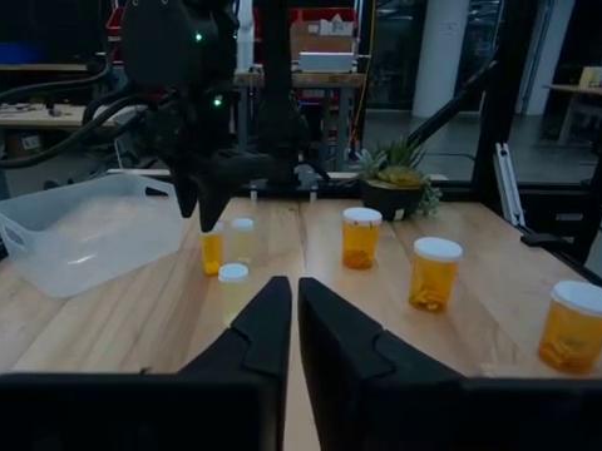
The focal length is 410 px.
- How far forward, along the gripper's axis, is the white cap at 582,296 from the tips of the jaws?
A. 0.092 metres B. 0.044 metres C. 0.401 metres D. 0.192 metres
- D
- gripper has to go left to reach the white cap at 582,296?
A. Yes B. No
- B
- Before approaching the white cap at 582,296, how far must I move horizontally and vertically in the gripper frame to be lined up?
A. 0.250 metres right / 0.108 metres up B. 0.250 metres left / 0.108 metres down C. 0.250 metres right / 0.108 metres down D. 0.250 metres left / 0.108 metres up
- C
